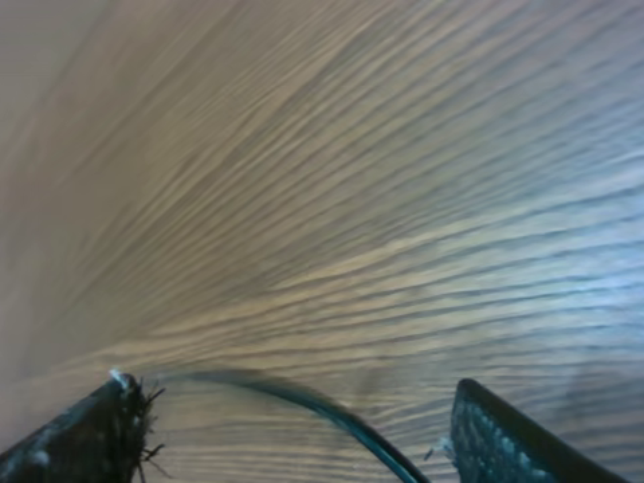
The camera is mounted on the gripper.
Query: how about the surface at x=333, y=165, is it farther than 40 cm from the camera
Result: Nope
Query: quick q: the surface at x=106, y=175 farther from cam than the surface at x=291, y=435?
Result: Yep
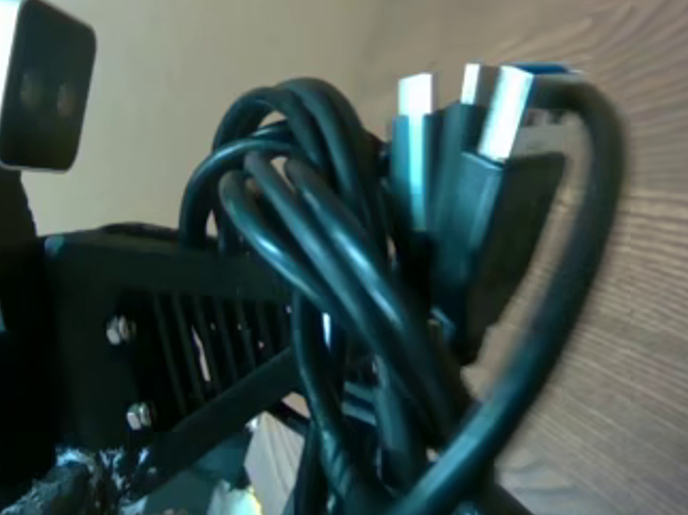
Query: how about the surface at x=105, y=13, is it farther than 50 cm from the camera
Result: Yep
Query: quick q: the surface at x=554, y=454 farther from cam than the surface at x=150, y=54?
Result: Nope
